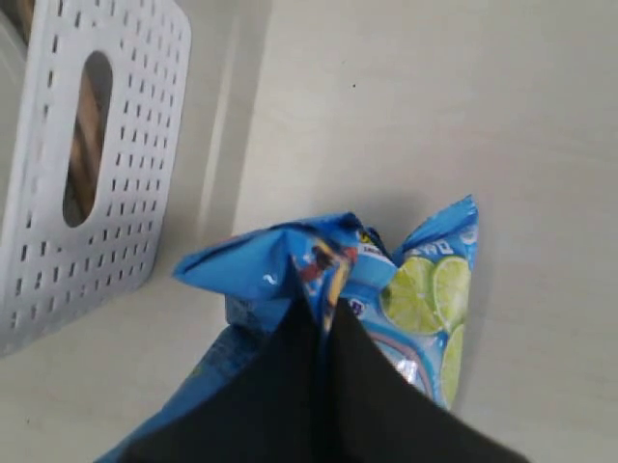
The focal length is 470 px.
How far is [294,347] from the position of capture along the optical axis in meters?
0.089

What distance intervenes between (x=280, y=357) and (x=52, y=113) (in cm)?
8.6

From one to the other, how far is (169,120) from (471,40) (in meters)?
0.118

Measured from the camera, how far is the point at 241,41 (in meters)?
0.194

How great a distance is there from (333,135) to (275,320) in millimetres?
93

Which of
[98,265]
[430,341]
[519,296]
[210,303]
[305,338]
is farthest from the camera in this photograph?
[210,303]

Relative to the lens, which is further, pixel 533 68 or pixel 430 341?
pixel 533 68

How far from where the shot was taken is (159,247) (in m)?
0.205

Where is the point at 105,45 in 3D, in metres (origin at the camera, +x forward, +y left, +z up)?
(0.136, 0.057, 0.048)

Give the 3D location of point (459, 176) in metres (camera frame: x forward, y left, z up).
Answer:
(0.182, -0.058, 0.014)

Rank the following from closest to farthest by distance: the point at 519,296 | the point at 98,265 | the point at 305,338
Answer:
1. the point at 305,338
2. the point at 98,265
3. the point at 519,296

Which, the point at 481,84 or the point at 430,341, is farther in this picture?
the point at 481,84

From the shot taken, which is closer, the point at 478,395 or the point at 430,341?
the point at 430,341

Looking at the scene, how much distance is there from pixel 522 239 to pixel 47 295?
160 mm

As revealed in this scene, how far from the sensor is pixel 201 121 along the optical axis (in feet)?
0.652

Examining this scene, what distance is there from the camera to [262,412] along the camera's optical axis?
67 millimetres

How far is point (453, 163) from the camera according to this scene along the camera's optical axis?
0.597ft

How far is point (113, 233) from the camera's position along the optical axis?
16.3 cm

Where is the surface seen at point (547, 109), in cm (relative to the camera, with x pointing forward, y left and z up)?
(17.5, -8.7, 3.8)

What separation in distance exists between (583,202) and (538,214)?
16mm

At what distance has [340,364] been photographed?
0.278ft

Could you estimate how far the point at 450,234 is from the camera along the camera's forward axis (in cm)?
15.2

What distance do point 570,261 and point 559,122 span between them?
5.1 cm
